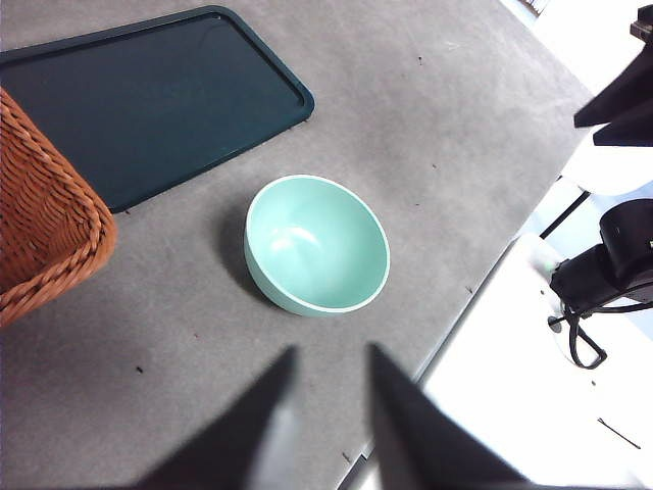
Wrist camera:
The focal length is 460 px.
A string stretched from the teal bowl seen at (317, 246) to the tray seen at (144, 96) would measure 8.0 in.
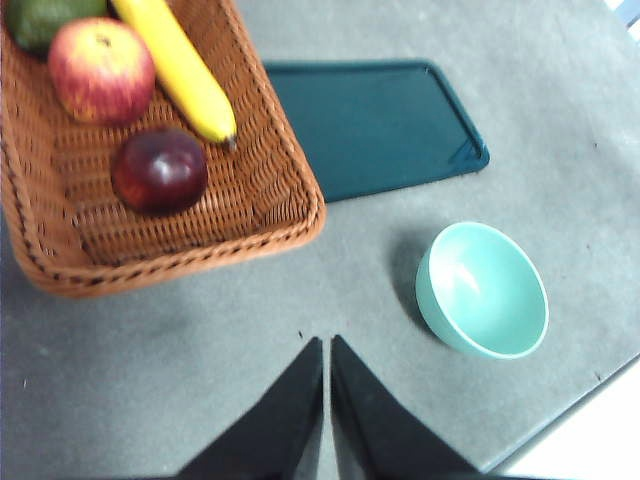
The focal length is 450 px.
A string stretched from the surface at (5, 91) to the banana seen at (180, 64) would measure 4.8 in.
